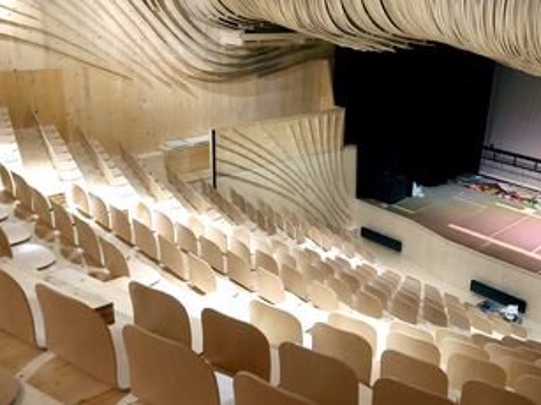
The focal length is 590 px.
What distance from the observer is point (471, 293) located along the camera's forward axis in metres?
9.52

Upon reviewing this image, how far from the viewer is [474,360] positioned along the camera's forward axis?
334 cm

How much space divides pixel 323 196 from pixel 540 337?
4.96 metres

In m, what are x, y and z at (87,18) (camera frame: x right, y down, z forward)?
(-2.75, -2.80, 9.42)

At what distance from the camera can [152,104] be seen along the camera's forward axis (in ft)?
34.1

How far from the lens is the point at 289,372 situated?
234cm

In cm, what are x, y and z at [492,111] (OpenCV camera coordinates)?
(513, -209, 1312)

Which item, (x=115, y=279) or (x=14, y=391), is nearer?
(x=14, y=391)

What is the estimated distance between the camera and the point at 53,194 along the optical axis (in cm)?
642

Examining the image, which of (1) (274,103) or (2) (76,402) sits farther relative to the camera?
(1) (274,103)

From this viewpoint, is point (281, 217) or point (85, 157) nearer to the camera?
point (85, 157)

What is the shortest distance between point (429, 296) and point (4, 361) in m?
5.37

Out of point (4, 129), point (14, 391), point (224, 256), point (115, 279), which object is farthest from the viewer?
point (4, 129)

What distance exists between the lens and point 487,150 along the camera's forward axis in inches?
525

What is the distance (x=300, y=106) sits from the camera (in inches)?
482

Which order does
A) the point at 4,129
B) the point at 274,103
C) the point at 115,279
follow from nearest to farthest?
the point at 115,279
the point at 4,129
the point at 274,103

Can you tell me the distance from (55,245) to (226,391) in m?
3.20

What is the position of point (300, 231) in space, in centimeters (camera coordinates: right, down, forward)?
(52, 48, 957)

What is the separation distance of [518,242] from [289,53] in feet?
18.7

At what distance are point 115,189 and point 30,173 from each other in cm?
94

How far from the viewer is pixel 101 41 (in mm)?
9613

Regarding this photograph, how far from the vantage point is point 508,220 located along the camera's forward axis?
11.3m

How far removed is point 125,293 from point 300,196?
7.59 m
